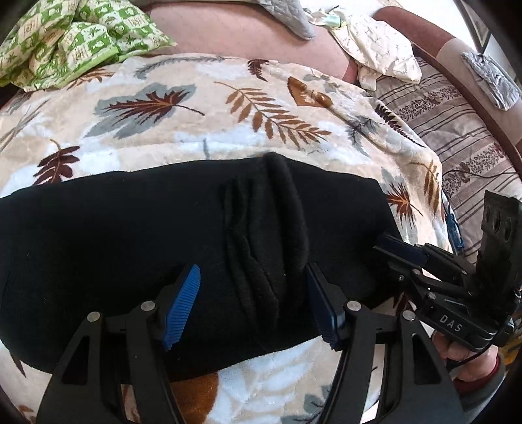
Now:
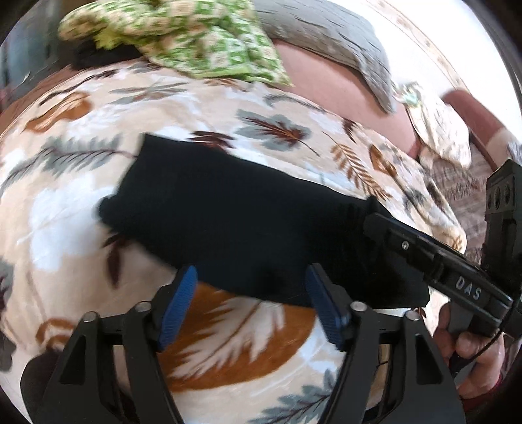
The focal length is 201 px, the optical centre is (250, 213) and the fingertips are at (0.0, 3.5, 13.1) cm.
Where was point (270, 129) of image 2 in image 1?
[135, 107]
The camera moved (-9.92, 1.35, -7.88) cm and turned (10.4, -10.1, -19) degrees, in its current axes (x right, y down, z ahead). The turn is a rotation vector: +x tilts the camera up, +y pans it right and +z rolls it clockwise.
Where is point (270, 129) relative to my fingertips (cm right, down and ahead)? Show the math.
Same point in image 1: (135, 107)
Lens distortion: too large to triangulate
Estimated depth: about 32.1 cm
Right of the camera: about 3.5 cm
Down from the camera: about -14.3 cm
Offset = (right, down, depth) - fingertips = (3.5, -14.3, 32.1) - (0.0, 3.5, 13.1) = (3.5, -17.8, 19.0) cm
Between the fingers? no
